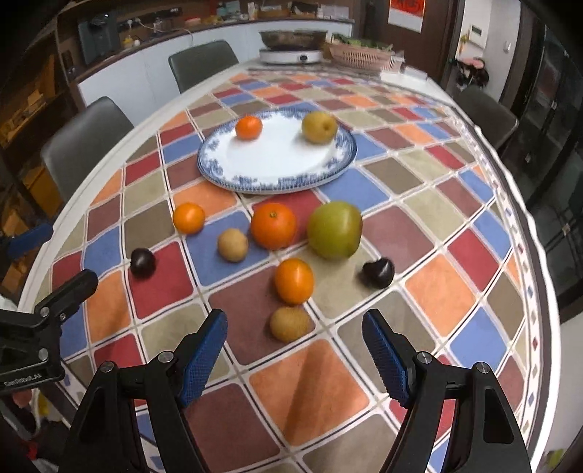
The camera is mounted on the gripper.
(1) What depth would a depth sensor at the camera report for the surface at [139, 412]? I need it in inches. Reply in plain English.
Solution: Its depth is about 4.7 inches.
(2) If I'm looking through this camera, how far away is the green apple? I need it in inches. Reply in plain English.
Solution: It's 6.6 inches away.
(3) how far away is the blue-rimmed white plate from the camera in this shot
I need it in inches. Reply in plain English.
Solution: The camera is 9.7 inches from the blue-rimmed white plate.
